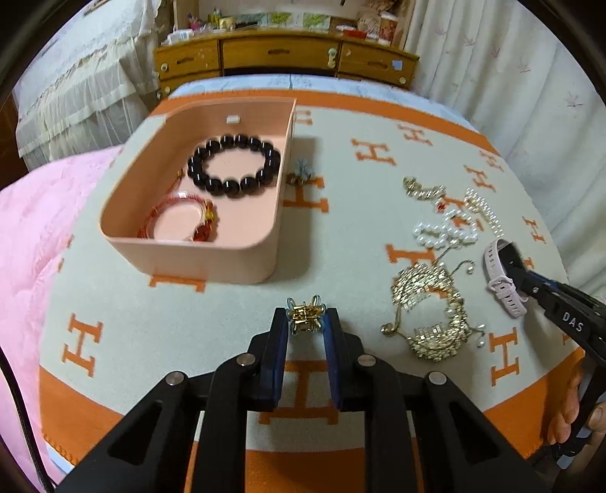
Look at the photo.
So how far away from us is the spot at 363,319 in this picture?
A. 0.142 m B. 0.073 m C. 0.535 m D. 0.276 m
A. 0.142 m
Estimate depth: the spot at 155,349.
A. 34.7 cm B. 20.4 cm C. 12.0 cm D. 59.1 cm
C. 12.0 cm
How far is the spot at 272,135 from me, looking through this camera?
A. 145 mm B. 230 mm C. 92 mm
B. 230 mm
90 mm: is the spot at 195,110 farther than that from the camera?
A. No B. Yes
B. Yes
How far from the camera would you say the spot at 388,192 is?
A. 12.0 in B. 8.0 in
B. 8.0 in
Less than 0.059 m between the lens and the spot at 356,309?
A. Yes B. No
B. No
